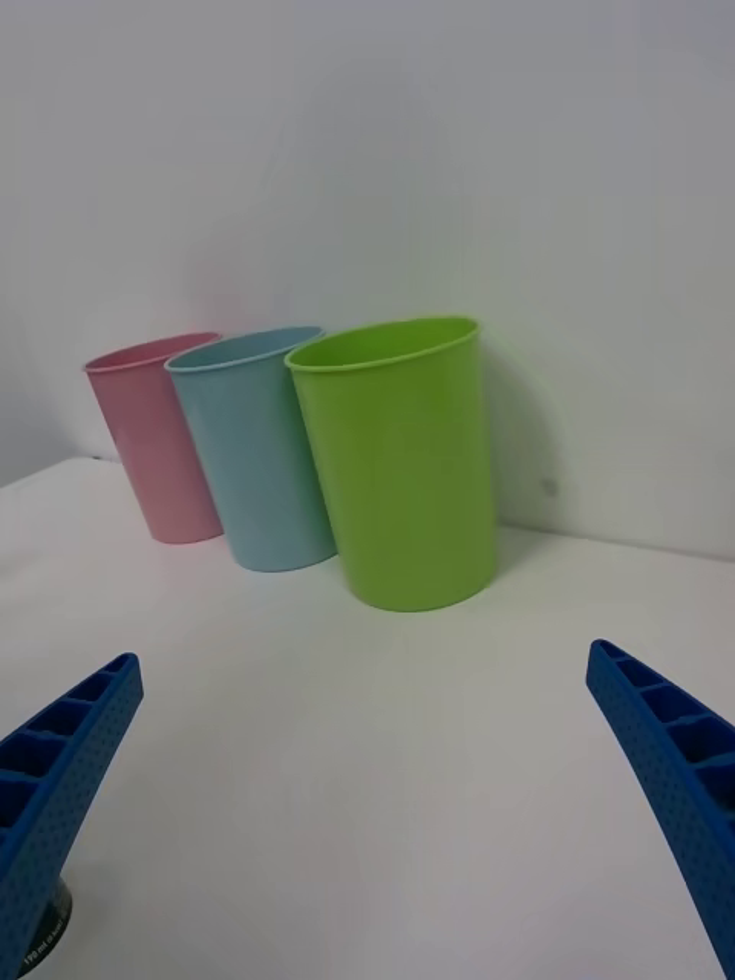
The length of the lime green bin near (398, 440) is about 10.4 inches.
The lime green bin near (398, 440) measures 5.6 inches across.
The camera sees the pink bin near (141, 409) at a depth of 25.7 inches.
The light blue bin near (244, 417) and the lime green bin near (398, 440) differ in depth, and the closer of them is the lime green bin.
